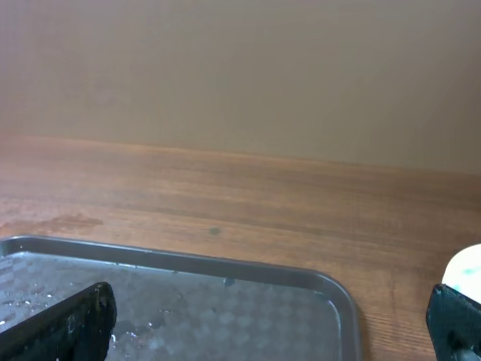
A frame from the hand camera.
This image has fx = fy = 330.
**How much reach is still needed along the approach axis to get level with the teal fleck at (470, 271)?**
199 mm

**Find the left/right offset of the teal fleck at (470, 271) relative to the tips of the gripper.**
208 mm to the right

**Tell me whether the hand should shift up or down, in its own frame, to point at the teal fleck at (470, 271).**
down

